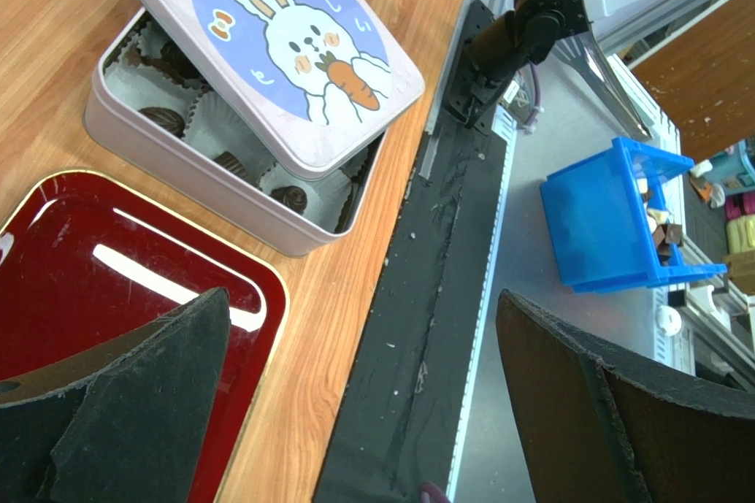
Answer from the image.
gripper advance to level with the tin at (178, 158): 14.2 cm.
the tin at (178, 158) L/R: Left.
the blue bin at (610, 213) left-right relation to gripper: Right.
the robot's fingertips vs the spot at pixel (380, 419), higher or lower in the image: Higher.
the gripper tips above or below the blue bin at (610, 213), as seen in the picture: Below.
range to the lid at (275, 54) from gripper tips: 23.0 cm.
